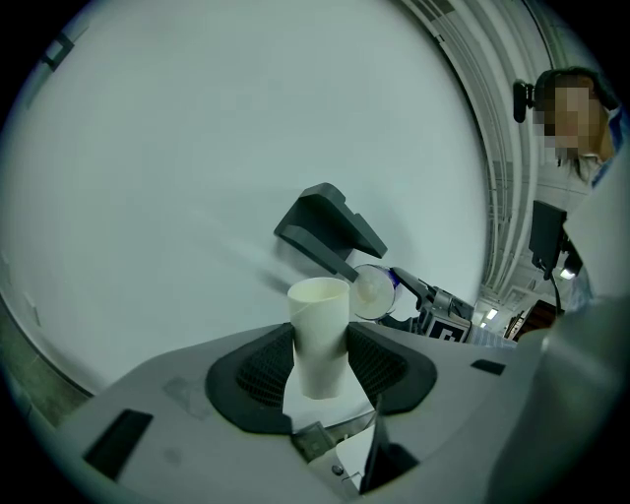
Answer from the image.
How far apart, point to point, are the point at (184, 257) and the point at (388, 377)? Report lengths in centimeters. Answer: 29 cm
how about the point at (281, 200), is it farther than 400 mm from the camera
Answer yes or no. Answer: no
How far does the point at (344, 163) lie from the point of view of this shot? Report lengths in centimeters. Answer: 27 cm
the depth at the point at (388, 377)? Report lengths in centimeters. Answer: 6 cm
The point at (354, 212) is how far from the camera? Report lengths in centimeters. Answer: 31 cm
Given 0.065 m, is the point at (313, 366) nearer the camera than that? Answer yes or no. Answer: no
